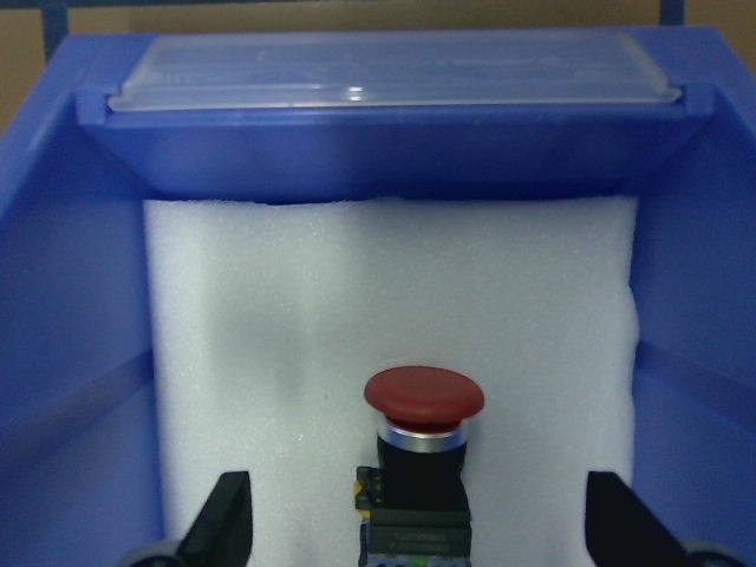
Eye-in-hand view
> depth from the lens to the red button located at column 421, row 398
17.1 centimeters
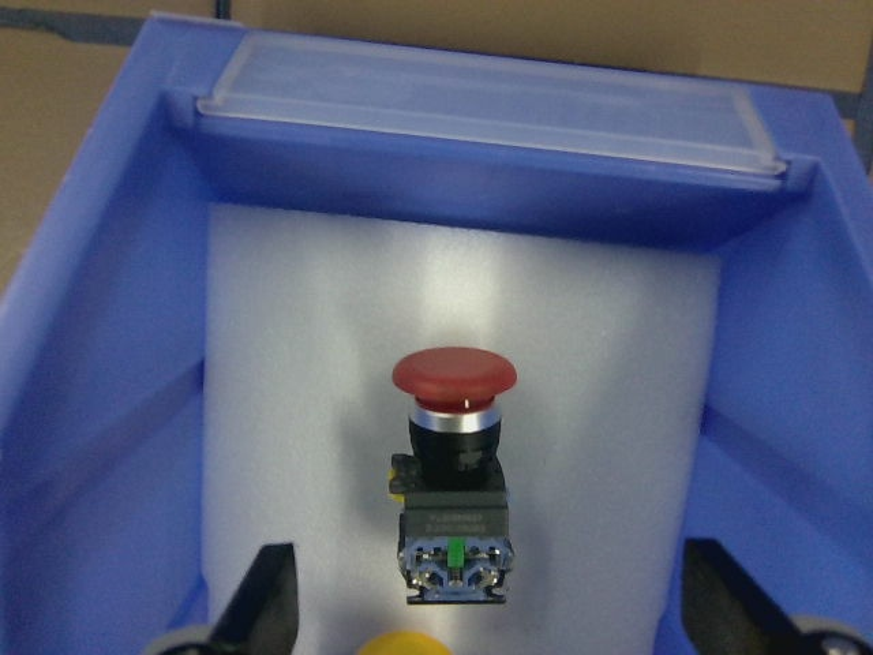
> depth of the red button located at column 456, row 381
18.7 centimeters
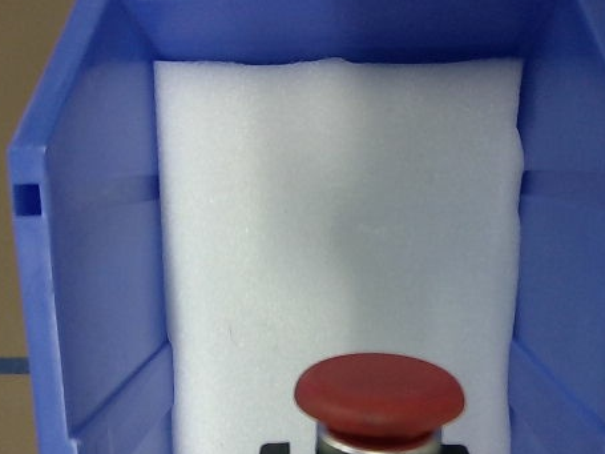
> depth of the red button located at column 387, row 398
13.5 centimeters
